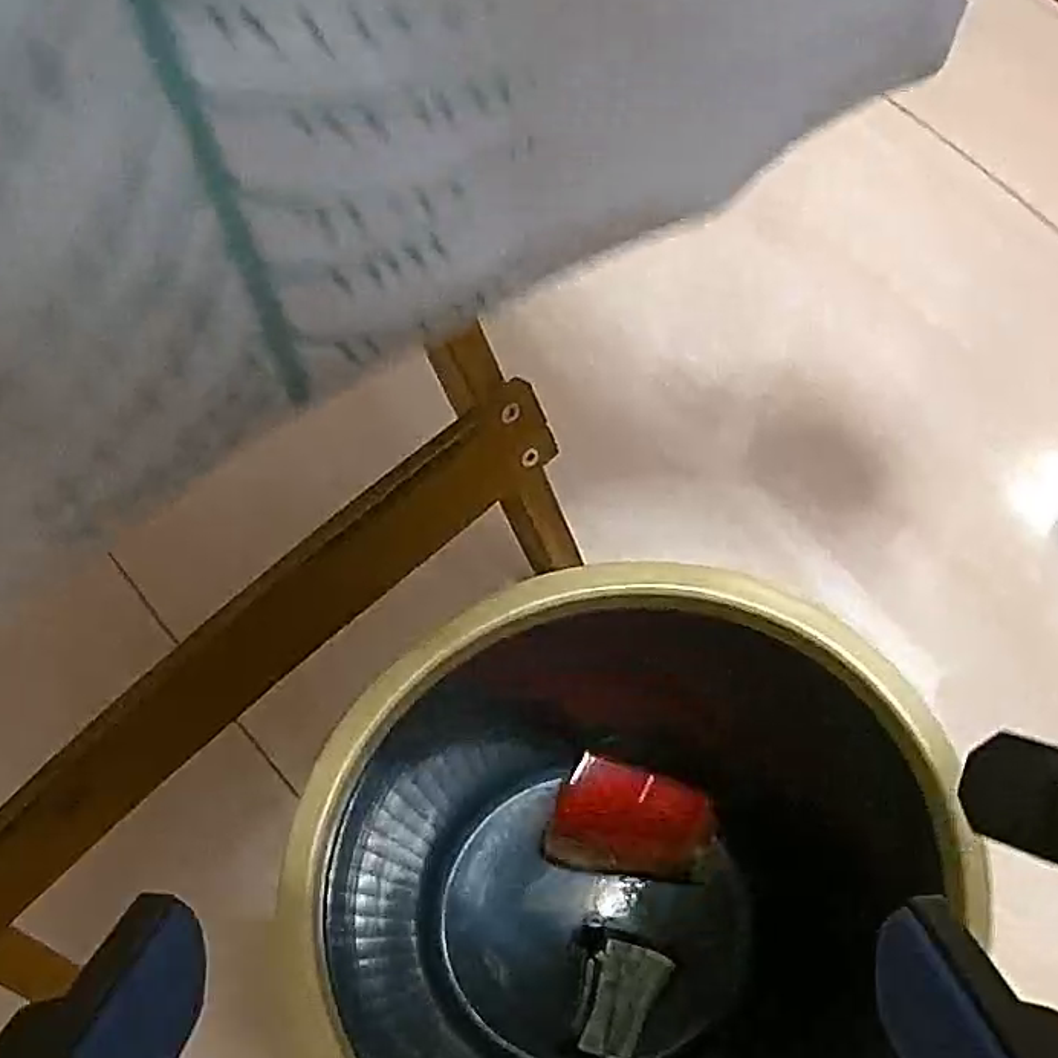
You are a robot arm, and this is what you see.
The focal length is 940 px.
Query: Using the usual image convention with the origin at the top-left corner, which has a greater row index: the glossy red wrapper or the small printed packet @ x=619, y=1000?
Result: The small printed packet.
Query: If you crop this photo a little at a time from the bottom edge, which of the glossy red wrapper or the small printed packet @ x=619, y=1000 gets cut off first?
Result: The small printed packet.
